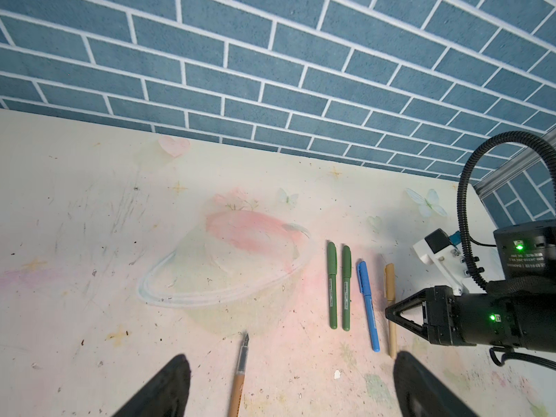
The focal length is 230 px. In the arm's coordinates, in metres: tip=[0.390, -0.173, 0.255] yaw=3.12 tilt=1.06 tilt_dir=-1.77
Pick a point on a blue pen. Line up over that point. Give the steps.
Blue pen: pixel (362, 274)
Where the gripper would land: (225, 381)
Offset right in the image ≈ 0.216 m
Offset up in the image ≈ 0.151 m
Image right, in the arm's axes = (cos(yaw), sin(yaw)) = (cos(3.12), sin(3.12)) = (-1.000, 0.022)
Image up, in the arm's axes = (-sin(yaw), cos(yaw)) = (-0.022, -1.000)
Move = offset right * image right + offset up * image up = 0.216 * (-1.000, 0.022) + 0.151 * (-0.022, -1.000) = (-0.219, -0.146) m
Target = tip + move = (0.390, -0.173) + (-0.219, -0.146) = (0.171, -0.319) m
Length of the move = sqrt((-0.219)^2 + (-0.146)^2) = 0.263 m
Lined up before moving (within 0.02 m)? 0.263 >= 0.02, so no
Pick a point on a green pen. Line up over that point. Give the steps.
Green pen: pixel (330, 246)
Where the gripper would land: (225, 381)
Offset right in the image ≈ 0.157 m
Offset up in the image ≈ 0.193 m
Image right, in the arm's axes = (cos(yaw), sin(yaw)) = (cos(3.12), sin(3.12)) = (-1.000, 0.022)
Image up, in the arm's axes = (-sin(yaw), cos(yaw)) = (-0.022, -1.000)
Move = offset right * image right + offset up * image up = 0.157 * (-1.000, 0.022) + 0.193 * (-0.022, -1.000) = (-0.161, -0.190) m
Target = tip + move = (0.390, -0.173) + (-0.161, -0.190) = (0.229, -0.363) m
Length of the move = sqrt((-0.161)^2 + (-0.190)^2) = 0.249 m
Lined up before moving (within 0.02 m)? 0.249 >= 0.02, so no
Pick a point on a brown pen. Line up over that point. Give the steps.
Brown pen: pixel (390, 291)
Where the gripper would land: (225, 381)
Offset right in the image ≈ 0.266 m
Offset up in the image ≈ 0.126 m
Image right, in the arm's axes = (cos(yaw), sin(yaw)) = (cos(3.12), sin(3.12)) = (-1.000, 0.022)
Image up, in the arm's axes = (-sin(yaw), cos(yaw)) = (-0.022, -1.000)
Move = offset right * image right + offset up * image up = 0.266 * (-1.000, 0.022) + 0.126 * (-0.022, -1.000) = (-0.269, -0.120) m
Target = tip + move = (0.390, -0.173) + (-0.269, -0.120) = (0.121, -0.293) m
Length of the move = sqrt((-0.269)^2 + (-0.120)^2) = 0.295 m
Lined up before moving (within 0.02 m)? 0.295 >= 0.02, so no
